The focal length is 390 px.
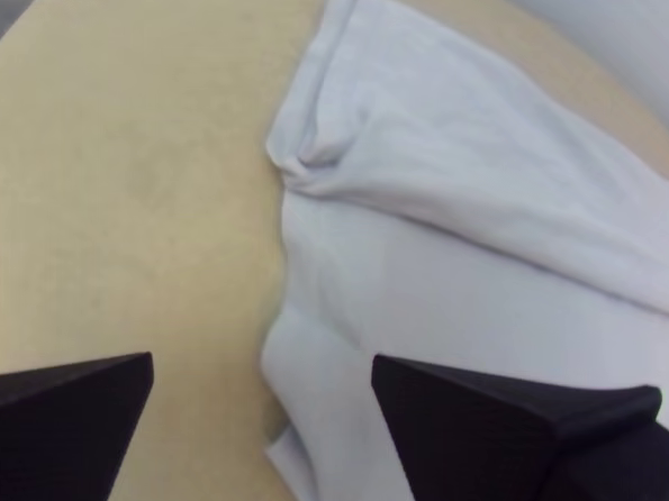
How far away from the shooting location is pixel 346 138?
203 mm

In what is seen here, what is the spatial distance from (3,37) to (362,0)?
280 mm

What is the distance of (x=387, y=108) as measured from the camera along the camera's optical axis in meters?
0.226

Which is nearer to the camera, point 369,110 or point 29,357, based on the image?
point 29,357

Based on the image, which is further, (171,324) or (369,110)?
(369,110)

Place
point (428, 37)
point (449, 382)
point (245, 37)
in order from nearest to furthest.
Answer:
point (449, 382)
point (245, 37)
point (428, 37)

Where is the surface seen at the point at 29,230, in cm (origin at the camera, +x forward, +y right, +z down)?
(15.1, -15.1, -1.2)

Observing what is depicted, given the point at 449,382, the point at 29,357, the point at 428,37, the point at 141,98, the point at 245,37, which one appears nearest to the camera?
the point at 449,382

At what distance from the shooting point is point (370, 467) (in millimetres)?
163

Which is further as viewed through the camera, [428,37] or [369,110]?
[428,37]

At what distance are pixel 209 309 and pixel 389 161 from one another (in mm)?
114

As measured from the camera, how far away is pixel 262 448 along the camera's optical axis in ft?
0.504

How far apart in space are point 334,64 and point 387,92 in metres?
0.038

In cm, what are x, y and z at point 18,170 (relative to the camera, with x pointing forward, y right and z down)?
(15.7, -16.9, -4.7)

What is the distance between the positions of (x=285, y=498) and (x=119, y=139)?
0.199m

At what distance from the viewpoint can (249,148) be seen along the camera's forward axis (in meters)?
0.194

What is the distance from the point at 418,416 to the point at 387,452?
0.100 m

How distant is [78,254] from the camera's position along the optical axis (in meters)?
0.155

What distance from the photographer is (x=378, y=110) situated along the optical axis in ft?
0.731

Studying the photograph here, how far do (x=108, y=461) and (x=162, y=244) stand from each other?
11.7 cm

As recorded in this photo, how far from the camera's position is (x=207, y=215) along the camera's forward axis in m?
0.178

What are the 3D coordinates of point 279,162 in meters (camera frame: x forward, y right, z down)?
(0.193, -0.027, -0.045)

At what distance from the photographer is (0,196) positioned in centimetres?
15.0
